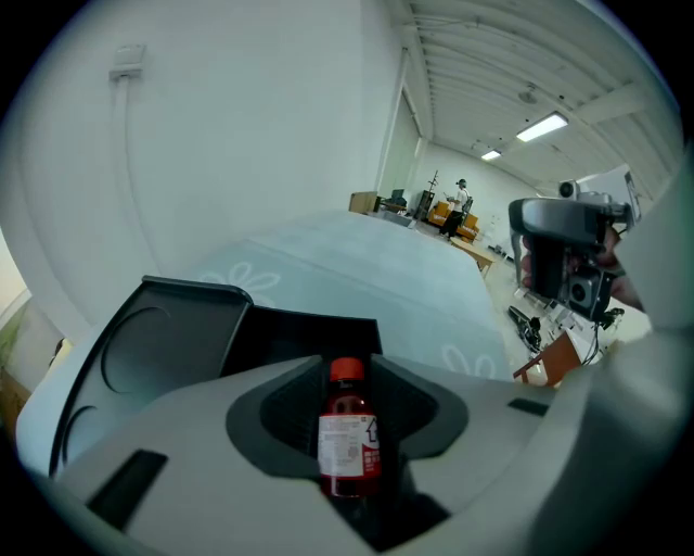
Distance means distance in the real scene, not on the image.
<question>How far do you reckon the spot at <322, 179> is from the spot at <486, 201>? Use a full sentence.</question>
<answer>The straight-line distance between the spot at <322, 179> and the spot at <486, 201> is 523.7 cm.</answer>
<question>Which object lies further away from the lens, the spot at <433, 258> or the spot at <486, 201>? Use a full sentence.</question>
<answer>Seen from the camera, of the spot at <433, 258> and the spot at <486, 201> the further one is the spot at <486, 201>.</answer>
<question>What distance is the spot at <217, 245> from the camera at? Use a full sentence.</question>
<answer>The spot at <217, 245> lies at roughly 49.5 cm from the camera.</answer>
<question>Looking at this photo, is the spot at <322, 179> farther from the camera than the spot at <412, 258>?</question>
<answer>Yes</answer>
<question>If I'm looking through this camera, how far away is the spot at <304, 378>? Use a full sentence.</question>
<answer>From the viewpoint of this photo, the spot at <304, 378> is 8.5 cm away.</answer>
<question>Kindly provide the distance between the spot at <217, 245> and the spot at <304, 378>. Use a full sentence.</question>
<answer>The 3D distance between the spot at <217, 245> and the spot at <304, 378> comes to 62.1 cm.</answer>
